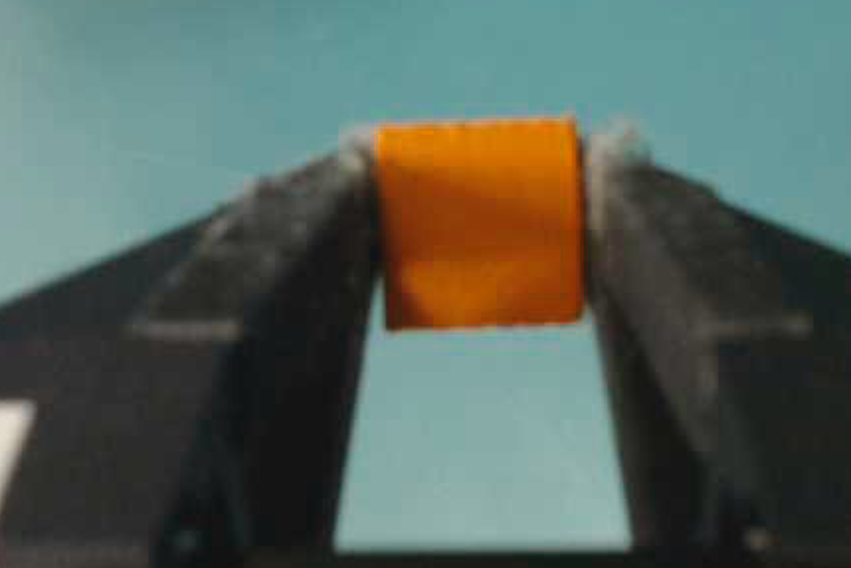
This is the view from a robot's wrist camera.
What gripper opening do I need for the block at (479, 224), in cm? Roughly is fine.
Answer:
Probably around 2 cm.
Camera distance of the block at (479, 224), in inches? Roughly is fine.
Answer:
About 6 in from the camera.
